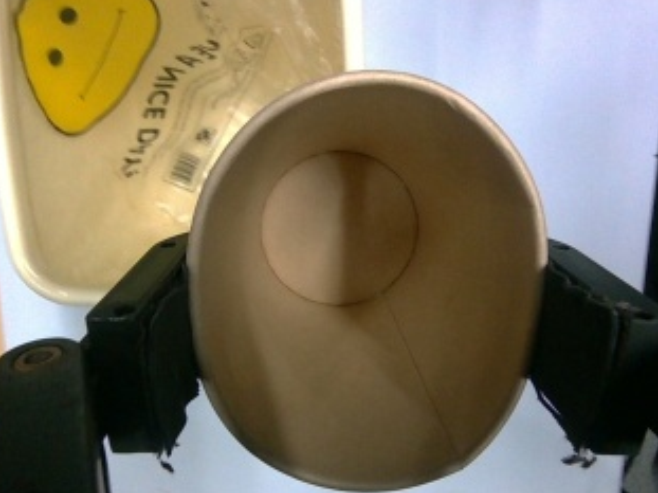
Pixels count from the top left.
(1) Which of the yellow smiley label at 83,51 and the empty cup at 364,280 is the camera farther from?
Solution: The yellow smiley label
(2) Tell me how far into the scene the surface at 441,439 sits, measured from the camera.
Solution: 9.0 centimeters
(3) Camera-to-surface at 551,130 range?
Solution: 33.2 centimeters
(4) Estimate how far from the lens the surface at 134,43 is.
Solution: 24.3 centimeters
